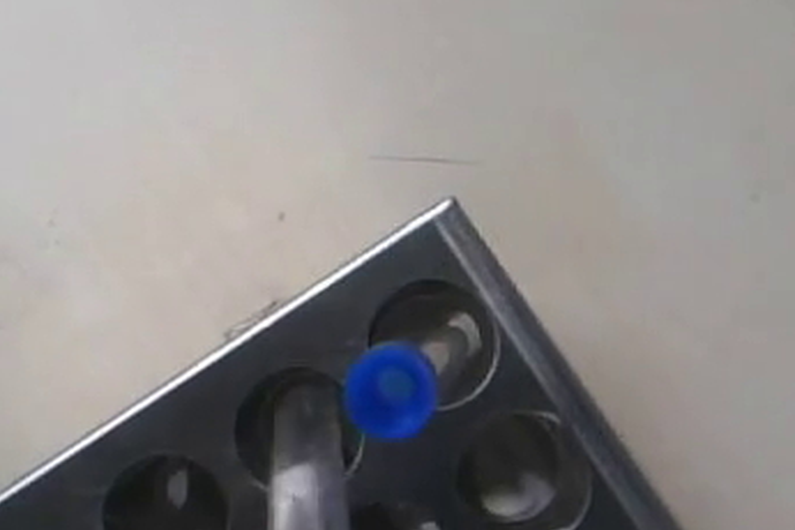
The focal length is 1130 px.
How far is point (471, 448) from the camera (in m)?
0.181
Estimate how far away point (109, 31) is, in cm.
27.8
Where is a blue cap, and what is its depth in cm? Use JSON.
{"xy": [395, 379], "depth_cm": 14.8}
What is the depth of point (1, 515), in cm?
18.5
